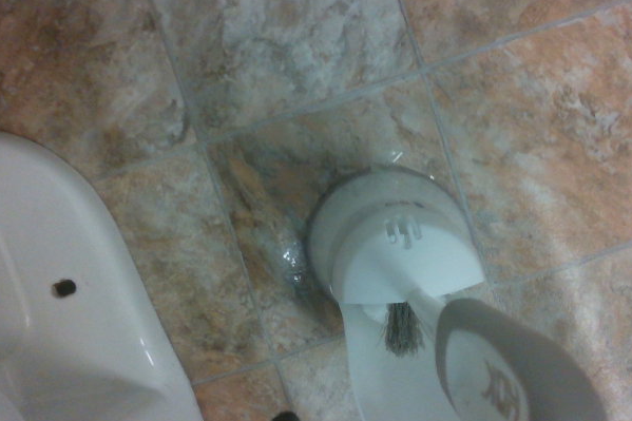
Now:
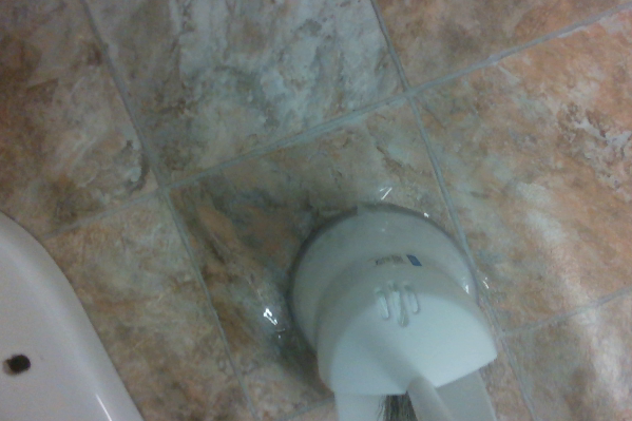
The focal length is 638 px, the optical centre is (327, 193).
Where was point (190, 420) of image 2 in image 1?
[213, 348]
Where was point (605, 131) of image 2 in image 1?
[595, 111]
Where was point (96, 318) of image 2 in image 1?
[136, 253]
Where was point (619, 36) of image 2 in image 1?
[612, 28]
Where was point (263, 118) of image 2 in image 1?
[292, 86]
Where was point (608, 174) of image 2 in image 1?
[595, 149]
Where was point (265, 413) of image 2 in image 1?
[279, 345]
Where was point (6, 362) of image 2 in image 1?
[55, 286]
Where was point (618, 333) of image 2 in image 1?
[598, 293]
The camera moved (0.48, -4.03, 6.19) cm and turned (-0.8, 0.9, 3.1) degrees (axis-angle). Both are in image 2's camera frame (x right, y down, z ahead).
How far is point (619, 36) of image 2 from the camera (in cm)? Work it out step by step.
In image 1: (612, 28)
Lens distortion: small
Corrected for the turn = (612, 28) rotated by (0.8, -0.9, -3.1) degrees = (592, 5)
Parallax in y = 5 - 36 = -31 px
Pixels from centre = 5 - 193 = -188 px
Depth = (focal length * move down - pixels from centre * move ahead) / parallax = (638 * (-4.03) - (-188) * 6.19) / (-31) = (-2571.14 - (-1163.72)) / (-31) = -1407.42 / (-31) = 45.4 cm
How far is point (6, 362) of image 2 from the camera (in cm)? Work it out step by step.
In image 1: (55, 286)
Lens distortion: small
Corrected for the turn = (55, 286) rotated by (0.8, -0.9, -3.1) degrees = (49, 292)
Parallax in y = 292 - 362 = -70 px
Pixels from centre = 292 - 193 = 99 px
Depth = (focal length * move down - pixels from centre * move ahead) / parallax = (638 * (-4.03) - 99 * 6.19) / (-70) = (-2571.14 - 612.81) / (-70) = -3183.95 / (-70) = 45.5 cm
